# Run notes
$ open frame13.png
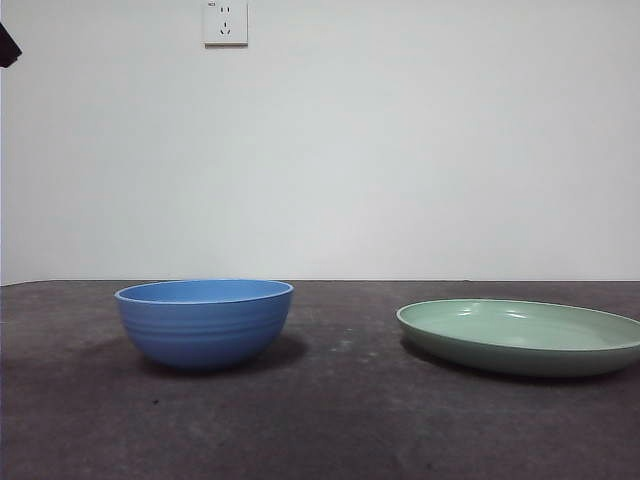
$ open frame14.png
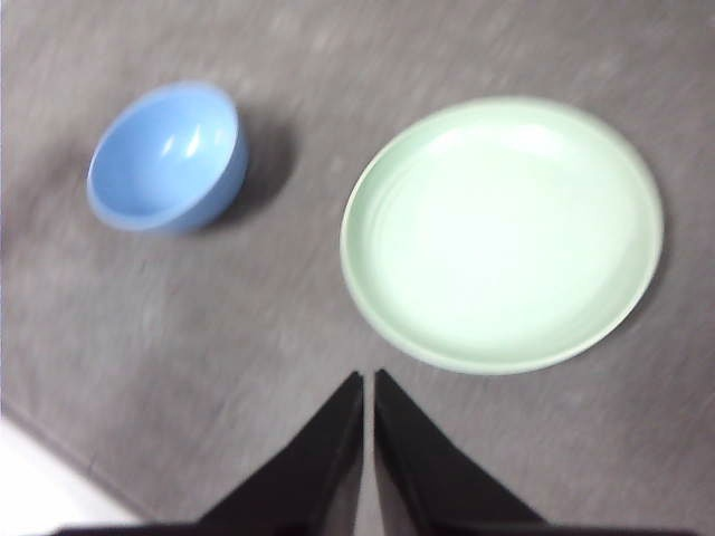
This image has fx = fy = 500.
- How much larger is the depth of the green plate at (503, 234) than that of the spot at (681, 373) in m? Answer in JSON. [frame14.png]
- {"value_m": 0.061}
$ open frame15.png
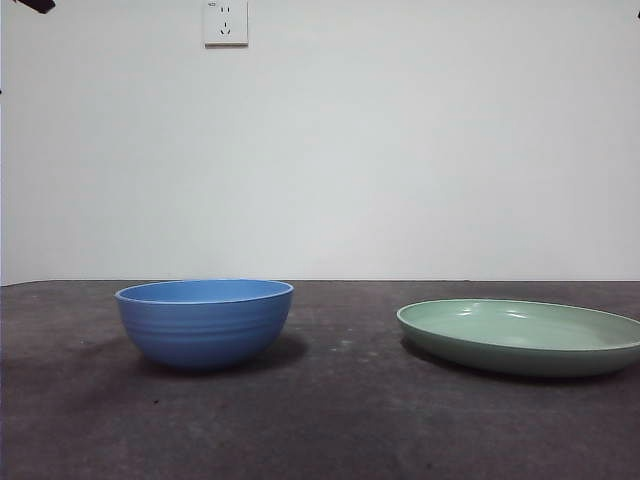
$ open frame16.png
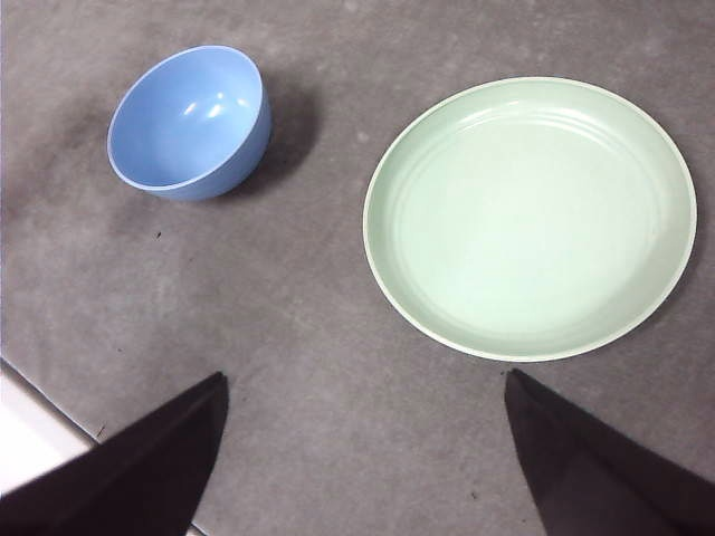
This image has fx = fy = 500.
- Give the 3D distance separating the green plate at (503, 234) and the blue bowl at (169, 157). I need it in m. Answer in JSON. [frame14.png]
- {"value_m": 0.303}
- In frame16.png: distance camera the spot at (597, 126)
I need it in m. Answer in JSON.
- {"value_m": 0.343}
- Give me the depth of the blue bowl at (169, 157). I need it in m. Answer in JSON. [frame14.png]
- {"value_m": 0.456}
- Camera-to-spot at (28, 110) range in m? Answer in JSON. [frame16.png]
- {"value_m": 0.538}
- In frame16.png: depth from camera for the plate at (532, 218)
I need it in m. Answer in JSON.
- {"value_m": 0.337}
